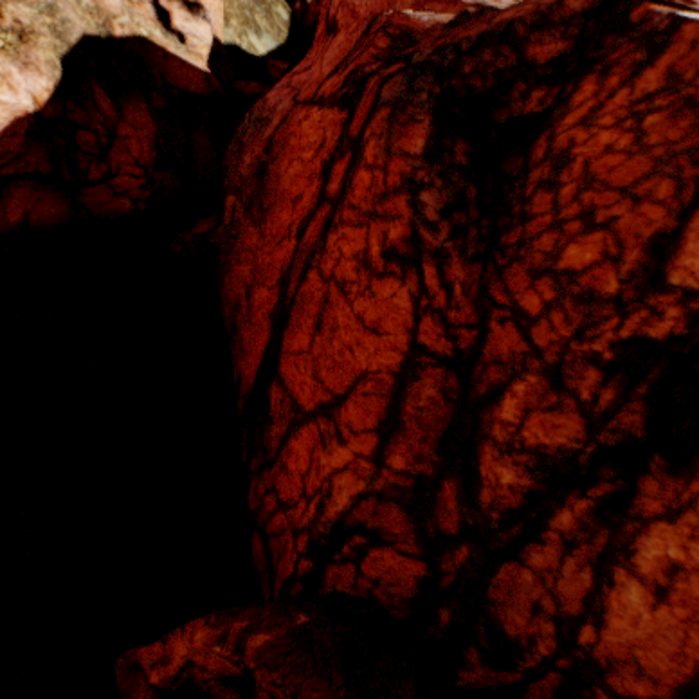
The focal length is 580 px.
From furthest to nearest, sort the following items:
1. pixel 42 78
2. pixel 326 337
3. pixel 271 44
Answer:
pixel 271 44
pixel 42 78
pixel 326 337

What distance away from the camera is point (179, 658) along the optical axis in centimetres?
875

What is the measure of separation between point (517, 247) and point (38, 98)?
39.7 feet

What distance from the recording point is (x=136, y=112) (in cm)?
1588

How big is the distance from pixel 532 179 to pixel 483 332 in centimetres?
275

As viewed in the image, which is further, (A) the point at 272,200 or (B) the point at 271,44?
(B) the point at 271,44

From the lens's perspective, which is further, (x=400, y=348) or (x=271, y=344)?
(x=271, y=344)

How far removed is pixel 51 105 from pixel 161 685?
42.1 ft

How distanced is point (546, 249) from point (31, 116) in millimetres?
12489

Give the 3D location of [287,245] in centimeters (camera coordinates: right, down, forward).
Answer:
(-131, -224, 1207)

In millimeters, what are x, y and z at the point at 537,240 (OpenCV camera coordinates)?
(2746, -1621, 8258)

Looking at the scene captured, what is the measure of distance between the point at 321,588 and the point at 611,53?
31.9ft

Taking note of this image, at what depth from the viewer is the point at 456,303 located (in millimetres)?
8427

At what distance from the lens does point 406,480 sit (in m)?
9.35

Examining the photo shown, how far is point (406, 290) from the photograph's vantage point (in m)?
8.98

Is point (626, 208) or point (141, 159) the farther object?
point (141, 159)

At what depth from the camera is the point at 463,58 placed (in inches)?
378

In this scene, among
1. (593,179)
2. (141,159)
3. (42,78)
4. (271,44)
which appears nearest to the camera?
(593,179)

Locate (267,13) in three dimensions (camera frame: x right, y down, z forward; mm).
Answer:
(-3757, -15453, 25142)

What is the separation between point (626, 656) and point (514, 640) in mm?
1561

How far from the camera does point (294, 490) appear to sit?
10670 mm

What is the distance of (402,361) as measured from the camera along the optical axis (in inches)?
360

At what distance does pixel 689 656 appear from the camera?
27.0ft
